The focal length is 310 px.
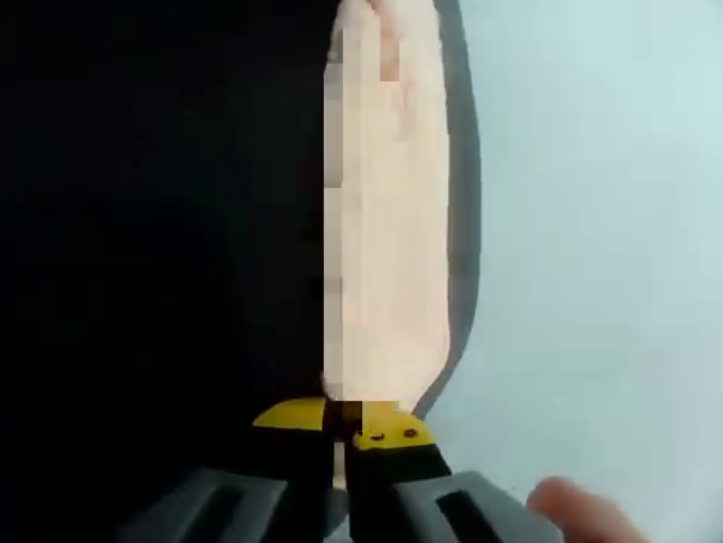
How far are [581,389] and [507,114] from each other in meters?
0.558

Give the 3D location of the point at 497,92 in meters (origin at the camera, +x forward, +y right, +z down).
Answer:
(0.523, 0.288, -0.363)

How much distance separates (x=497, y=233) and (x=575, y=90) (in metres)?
0.356

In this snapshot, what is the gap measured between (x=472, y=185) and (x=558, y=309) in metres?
0.289

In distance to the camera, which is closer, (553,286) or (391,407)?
(391,407)

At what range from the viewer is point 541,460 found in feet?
1.566

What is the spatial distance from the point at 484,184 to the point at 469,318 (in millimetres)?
258

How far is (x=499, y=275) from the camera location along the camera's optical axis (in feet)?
1.801

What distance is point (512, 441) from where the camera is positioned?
0.516 m

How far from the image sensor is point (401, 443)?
80 mm

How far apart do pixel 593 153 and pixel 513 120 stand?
177 millimetres

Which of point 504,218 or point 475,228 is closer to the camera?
point 475,228

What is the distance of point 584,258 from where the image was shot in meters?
0.466

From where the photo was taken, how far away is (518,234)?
0.529m

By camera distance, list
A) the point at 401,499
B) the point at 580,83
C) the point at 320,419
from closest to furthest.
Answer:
1. the point at 401,499
2. the point at 320,419
3. the point at 580,83

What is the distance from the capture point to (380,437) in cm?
8.3

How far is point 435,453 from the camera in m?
0.073

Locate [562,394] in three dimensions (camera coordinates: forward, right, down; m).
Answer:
(0.476, 0.389, 0.241)

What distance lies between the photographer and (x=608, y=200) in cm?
43.5

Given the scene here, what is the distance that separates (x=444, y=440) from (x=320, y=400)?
0.619m

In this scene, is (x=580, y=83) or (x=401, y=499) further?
(x=580, y=83)

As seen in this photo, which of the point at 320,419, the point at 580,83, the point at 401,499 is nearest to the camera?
the point at 401,499

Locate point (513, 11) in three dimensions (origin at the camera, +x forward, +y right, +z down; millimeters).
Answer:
(469, 372, -596)
